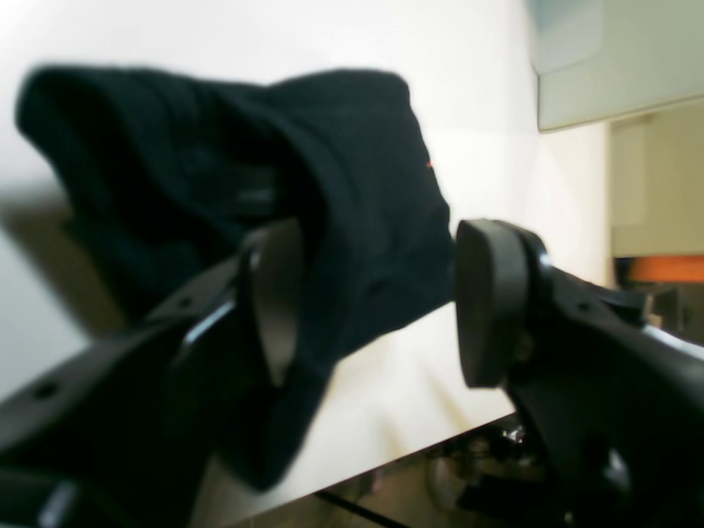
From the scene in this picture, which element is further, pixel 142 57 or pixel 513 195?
pixel 513 195

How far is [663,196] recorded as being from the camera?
1.068 metres

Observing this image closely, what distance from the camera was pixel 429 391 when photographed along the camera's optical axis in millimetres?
320

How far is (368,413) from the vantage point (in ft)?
0.875

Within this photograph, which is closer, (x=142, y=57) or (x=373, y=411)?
(x=142, y=57)

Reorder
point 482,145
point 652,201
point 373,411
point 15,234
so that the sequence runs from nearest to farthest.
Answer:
point 15,234
point 373,411
point 482,145
point 652,201

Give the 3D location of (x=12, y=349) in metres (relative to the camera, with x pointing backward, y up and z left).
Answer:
(-0.139, -0.028, 0.111)

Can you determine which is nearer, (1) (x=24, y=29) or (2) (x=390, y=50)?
(1) (x=24, y=29)

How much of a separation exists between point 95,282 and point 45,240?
2.1cm

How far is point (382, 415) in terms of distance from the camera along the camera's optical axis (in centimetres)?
27.5

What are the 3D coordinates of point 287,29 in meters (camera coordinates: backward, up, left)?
(-0.243, 0.140, 0.038)

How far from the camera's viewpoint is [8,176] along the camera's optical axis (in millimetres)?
142

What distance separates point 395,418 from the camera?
11.26 inches

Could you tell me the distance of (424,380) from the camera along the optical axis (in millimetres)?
317

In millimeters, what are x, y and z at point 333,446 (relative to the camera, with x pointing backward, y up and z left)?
(-241, -110, 11)

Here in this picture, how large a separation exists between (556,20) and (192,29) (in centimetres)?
56.5

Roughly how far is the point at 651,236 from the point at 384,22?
1.155m

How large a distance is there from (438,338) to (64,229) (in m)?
0.265

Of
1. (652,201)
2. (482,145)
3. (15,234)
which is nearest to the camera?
(15,234)

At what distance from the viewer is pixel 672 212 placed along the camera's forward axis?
41.69 inches

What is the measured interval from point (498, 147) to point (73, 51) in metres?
0.418

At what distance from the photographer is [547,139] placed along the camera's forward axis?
61.1cm

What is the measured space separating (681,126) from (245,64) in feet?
4.260
